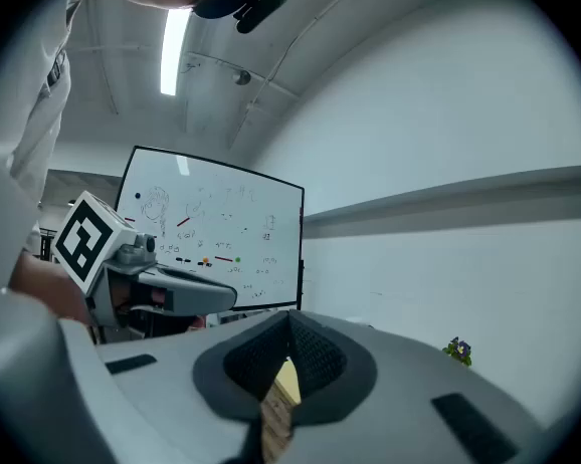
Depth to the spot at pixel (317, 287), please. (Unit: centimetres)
Estimated at 108.9 centimetres.
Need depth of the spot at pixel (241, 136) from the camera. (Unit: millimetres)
I'd say 2217 millimetres.
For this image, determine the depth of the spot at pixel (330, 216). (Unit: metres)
The depth is 1.041 metres.
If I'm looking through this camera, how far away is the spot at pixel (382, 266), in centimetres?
It's 72.7 centimetres away.
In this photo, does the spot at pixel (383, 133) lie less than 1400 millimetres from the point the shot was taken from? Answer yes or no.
Yes.
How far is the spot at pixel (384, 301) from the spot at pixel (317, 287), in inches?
About 20.0 inches.
